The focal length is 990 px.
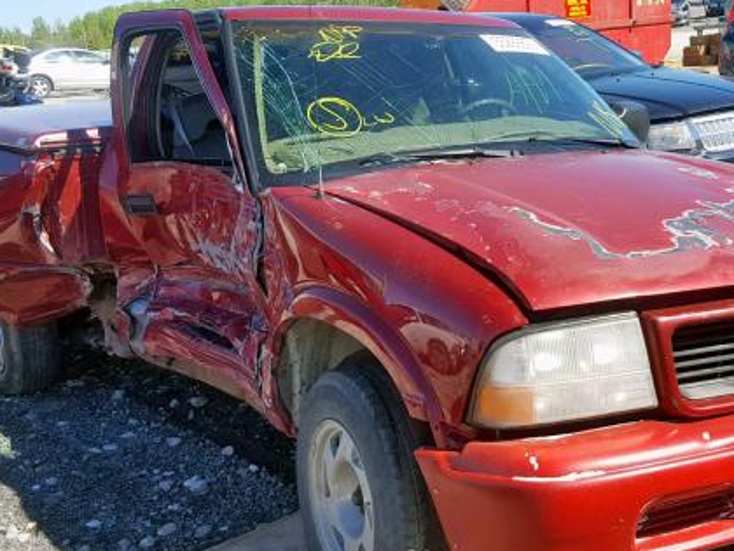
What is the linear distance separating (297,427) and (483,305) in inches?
37.1

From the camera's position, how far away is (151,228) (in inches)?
157

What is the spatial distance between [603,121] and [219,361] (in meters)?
1.68

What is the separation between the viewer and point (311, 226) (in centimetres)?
283

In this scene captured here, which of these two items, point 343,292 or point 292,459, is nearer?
point 343,292

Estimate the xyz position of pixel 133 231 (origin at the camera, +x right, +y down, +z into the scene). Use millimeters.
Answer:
(-949, -179, 4127)

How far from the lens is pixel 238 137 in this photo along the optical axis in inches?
129

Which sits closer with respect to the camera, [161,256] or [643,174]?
[643,174]

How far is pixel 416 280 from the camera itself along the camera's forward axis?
7.88 ft

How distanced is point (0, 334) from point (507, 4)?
10595 mm

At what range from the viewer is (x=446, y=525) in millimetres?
2327

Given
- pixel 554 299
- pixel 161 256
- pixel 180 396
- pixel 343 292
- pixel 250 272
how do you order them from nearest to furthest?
pixel 554 299, pixel 343 292, pixel 250 272, pixel 161 256, pixel 180 396

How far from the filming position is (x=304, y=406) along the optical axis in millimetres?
2844

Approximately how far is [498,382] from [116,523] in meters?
1.97

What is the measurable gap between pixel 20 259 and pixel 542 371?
3.10 m

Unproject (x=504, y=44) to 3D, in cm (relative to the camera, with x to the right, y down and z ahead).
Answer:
(55, -92, 391)

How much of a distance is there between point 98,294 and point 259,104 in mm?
1655

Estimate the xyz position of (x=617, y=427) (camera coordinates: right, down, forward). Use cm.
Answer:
(58, 35, 225)

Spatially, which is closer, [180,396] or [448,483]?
[448,483]

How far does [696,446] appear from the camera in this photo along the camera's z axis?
7.25ft

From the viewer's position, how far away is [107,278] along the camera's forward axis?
4.55m

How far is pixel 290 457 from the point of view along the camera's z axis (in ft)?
13.2

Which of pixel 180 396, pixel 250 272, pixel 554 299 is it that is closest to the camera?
pixel 554 299
